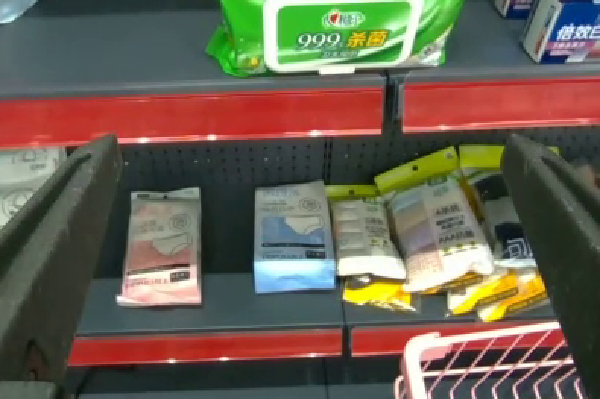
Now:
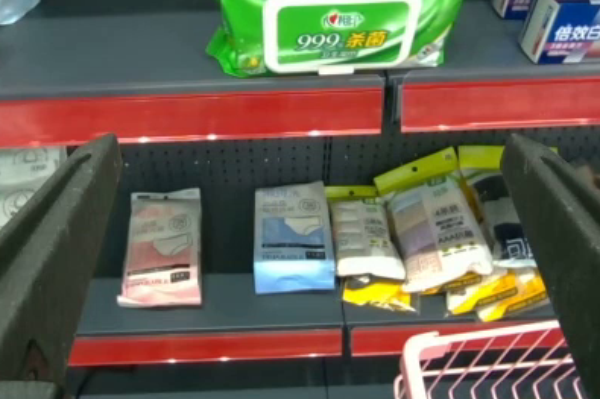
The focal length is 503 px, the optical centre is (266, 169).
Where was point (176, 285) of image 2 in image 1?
[176, 285]
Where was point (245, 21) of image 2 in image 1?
[245, 21]
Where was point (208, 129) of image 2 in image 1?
[208, 129]
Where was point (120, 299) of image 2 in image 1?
[120, 299]
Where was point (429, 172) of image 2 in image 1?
[429, 171]
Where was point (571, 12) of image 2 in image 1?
[574, 12]
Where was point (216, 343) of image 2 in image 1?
[216, 343]
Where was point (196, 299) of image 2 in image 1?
[196, 299]
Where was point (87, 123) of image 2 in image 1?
[85, 123]
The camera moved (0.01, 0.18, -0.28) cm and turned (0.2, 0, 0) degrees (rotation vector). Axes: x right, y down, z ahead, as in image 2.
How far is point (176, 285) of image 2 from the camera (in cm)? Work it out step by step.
Match in image 1: (176, 285)
Lens distortion: small
With the camera's turn undone = (176, 285) rotated by (-0.2, 0, 0) degrees = (176, 287)
Shift in y = 287 - 285 = 2 px, too small to triangulate
Depth by eye ≈ 70.1 cm
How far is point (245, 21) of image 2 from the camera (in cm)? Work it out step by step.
Match in image 1: (245, 21)
Lens distortion: small
With the camera's turn undone = (245, 21) rotated by (-0.2, 0, 0) degrees = (245, 23)
Shift in y = 23 - 21 = 2 px, too small to triangulate
Depth by eye ≈ 35.4 cm
